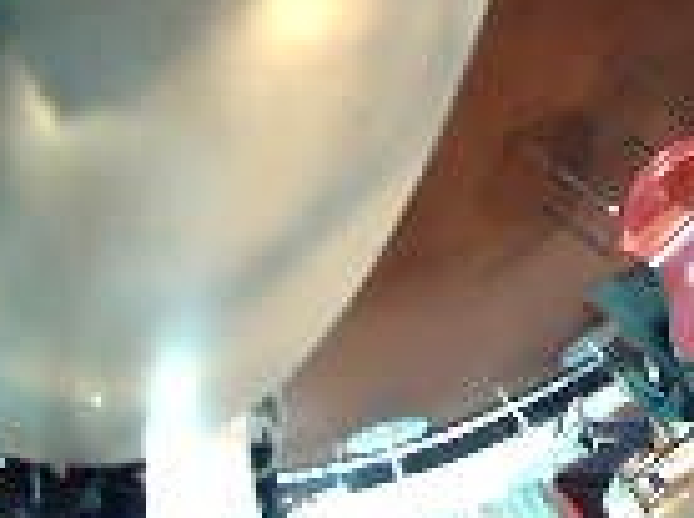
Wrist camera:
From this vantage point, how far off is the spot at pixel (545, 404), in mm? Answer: ~3034 millimetres.
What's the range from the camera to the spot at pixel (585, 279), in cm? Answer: ~193.4 centimetres.
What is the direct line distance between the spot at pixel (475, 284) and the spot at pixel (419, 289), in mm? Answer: ~266 millimetres.
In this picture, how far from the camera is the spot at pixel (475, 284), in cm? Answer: ~162.7 centimetres.
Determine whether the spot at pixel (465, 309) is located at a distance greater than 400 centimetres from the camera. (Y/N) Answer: N.
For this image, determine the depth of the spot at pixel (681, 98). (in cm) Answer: ~112.1 centimetres.
